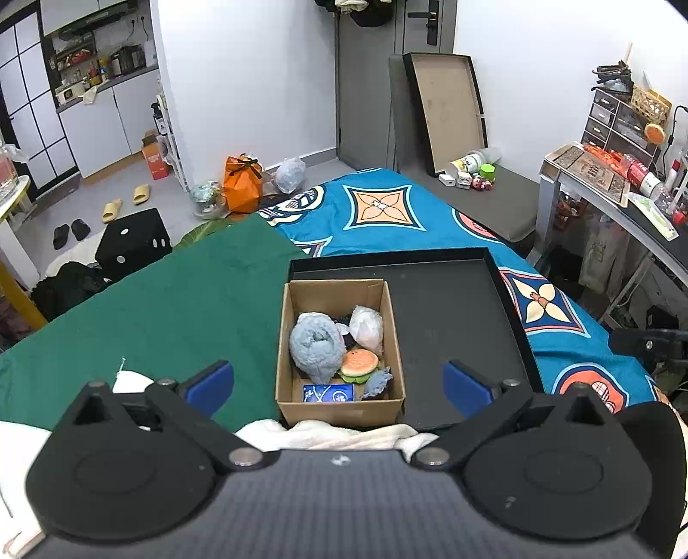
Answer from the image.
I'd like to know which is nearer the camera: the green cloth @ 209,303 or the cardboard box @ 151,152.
The green cloth is closer.
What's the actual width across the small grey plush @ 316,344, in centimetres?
I'd say 8.5 cm.
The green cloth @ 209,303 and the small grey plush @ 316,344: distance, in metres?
Around 0.276 m.
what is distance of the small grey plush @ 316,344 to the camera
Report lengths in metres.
Around 0.432 m.
